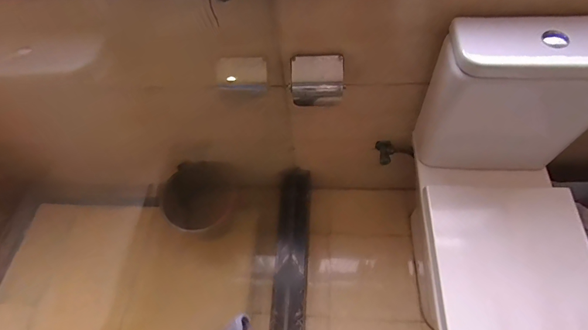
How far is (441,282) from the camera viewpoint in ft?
2.415

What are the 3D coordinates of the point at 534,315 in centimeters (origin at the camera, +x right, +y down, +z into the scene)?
(46.4, 28.9, 68.4)

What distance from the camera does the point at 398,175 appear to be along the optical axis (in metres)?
1.129

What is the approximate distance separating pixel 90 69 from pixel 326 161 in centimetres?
68.7

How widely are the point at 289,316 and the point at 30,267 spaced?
2.738 ft

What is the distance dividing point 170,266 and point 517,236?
0.940 metres

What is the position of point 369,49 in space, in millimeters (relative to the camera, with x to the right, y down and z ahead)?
(196, -299, 919)

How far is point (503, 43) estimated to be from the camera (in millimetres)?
624

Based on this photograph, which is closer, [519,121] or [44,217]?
[519,121]

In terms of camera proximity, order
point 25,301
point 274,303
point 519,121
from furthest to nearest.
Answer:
point 25,301 → point 274,303 → point 519,121

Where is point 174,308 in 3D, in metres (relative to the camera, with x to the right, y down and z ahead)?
(-0.360, 0.435, 1.074)

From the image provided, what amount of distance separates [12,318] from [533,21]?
4.826 feet

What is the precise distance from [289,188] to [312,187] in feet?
0.345

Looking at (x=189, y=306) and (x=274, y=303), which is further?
(x=189, y=306)

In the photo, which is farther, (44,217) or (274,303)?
(44,217)

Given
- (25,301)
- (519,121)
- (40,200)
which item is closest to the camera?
(519,121)

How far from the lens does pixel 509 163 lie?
82.8cm

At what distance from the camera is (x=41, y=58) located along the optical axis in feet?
2.342

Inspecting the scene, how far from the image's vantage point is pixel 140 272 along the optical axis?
1076 mm

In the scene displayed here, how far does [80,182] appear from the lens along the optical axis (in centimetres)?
113.1

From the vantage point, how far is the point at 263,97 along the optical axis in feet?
2.853

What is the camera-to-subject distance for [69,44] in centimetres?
70.5

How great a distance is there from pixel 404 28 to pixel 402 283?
73.0cm
